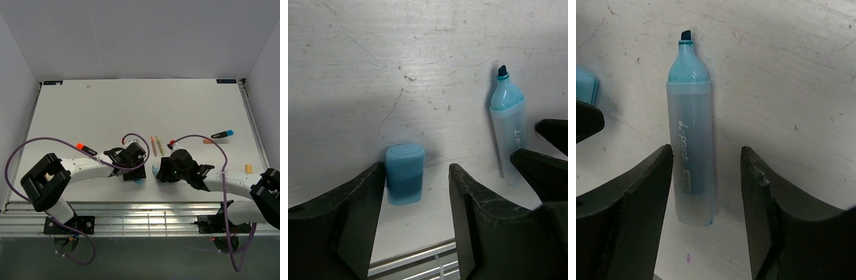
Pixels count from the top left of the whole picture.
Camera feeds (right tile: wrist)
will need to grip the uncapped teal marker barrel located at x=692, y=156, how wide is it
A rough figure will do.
23 mm.
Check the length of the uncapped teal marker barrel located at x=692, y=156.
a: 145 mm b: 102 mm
b
